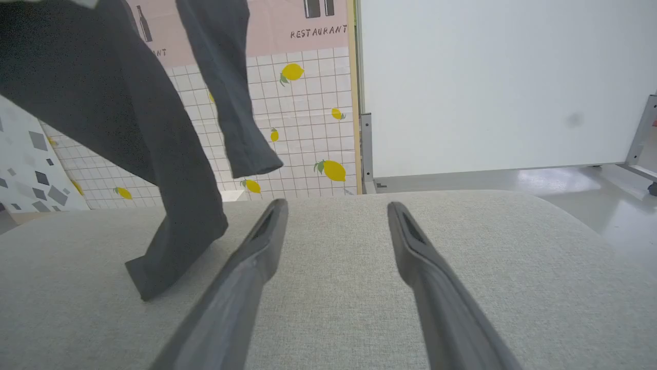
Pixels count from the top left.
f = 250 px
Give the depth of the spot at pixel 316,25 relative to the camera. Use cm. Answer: 76 centimetres
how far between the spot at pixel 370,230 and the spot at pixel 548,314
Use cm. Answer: 20 centimetres
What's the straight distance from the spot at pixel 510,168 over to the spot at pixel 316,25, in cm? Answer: 98 centimetres
